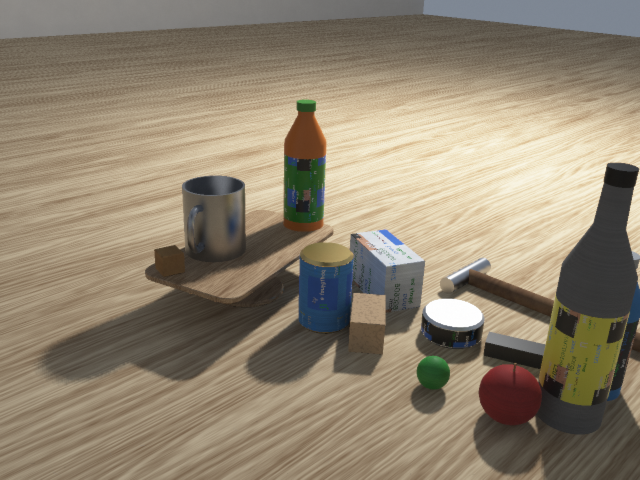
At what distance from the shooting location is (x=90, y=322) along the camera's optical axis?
3.023 ft

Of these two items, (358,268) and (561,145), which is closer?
(358,268)

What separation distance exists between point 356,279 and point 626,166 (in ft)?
1.58

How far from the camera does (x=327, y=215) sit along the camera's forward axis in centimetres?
132.8

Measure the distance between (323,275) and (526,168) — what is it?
0.98 m

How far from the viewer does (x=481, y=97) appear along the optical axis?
2.51 m

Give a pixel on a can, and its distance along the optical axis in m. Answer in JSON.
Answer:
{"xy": [452, 323], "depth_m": 0.884}

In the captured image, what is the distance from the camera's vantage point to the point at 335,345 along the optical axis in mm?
889

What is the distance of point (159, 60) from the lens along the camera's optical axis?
10.049 feet

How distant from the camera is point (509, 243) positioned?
4.029 ft

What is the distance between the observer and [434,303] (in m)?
0.93

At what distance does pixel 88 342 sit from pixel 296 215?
0.37 m

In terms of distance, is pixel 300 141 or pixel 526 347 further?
pixel 300 141

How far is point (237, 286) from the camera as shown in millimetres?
879

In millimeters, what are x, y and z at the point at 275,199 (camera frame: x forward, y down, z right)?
(1403, -86, -95)

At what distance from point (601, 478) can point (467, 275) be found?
1.386 ft

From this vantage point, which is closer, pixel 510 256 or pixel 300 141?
pixel 300 141

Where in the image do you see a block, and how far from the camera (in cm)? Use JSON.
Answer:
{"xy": [169, 260], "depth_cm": 89.0}

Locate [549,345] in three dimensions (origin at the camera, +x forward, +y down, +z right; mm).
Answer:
(732, 117, 255)
